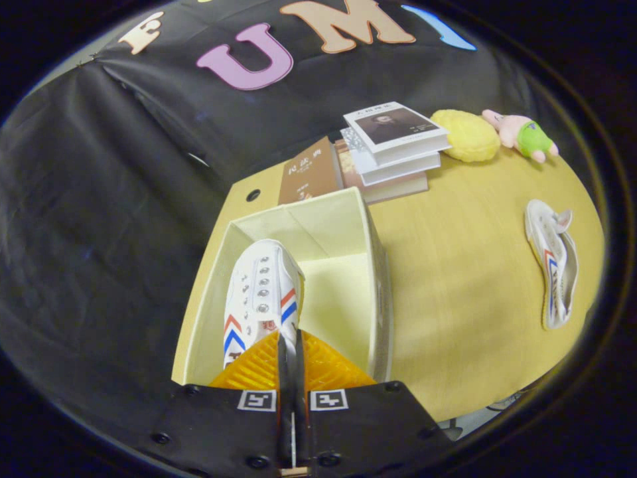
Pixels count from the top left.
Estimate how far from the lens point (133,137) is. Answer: 0.553 metres
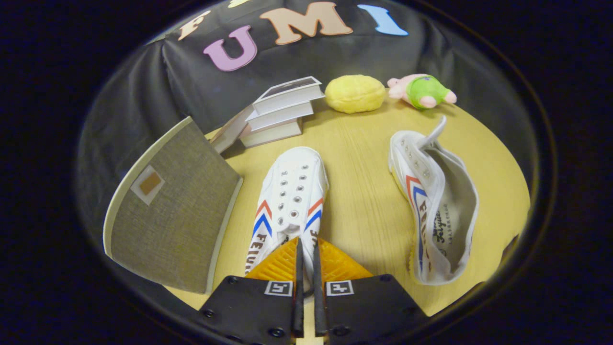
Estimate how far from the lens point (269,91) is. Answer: 0.433 metres
